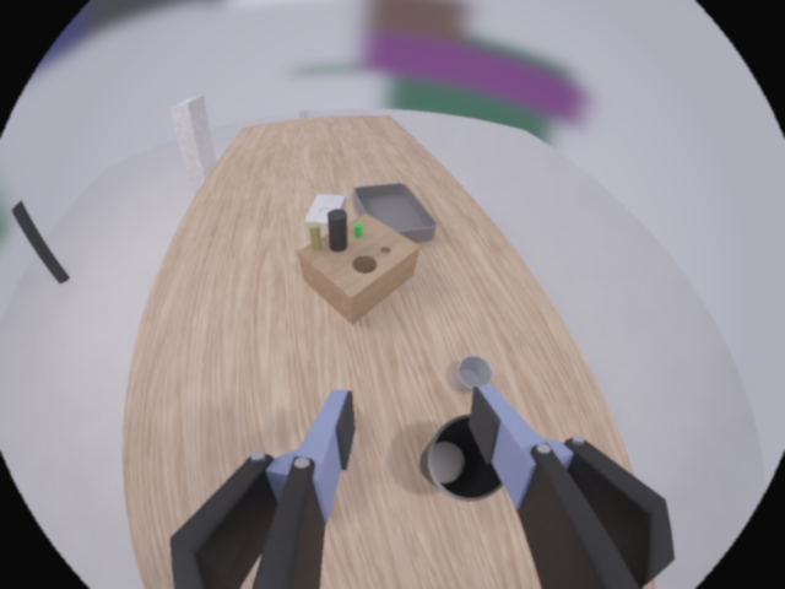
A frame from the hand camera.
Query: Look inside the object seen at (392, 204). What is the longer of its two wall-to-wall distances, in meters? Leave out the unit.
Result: 0.171
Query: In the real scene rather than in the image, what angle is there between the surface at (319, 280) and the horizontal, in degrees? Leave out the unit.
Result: 89
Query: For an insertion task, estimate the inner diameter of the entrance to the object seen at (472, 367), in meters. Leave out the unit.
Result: 0.043
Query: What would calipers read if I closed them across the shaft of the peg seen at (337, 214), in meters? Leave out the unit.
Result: 0.027
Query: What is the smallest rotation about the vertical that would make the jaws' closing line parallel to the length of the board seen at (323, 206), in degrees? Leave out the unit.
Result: 87
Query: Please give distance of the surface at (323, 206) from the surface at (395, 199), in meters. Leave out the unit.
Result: 0.167
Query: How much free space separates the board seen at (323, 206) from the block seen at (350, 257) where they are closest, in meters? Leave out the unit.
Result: 0.072
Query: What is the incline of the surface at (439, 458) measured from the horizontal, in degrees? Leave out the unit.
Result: 0
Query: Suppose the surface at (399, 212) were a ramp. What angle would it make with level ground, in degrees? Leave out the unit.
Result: 0
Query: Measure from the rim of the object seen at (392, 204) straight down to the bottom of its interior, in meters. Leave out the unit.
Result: 0.032
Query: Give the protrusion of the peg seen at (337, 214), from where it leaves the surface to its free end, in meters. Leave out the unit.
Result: 0.056
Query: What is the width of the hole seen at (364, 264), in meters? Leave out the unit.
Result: 0.034
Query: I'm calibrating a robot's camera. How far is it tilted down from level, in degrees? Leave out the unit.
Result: 51
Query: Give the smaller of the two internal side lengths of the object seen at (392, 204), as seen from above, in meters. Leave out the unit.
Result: 0.120
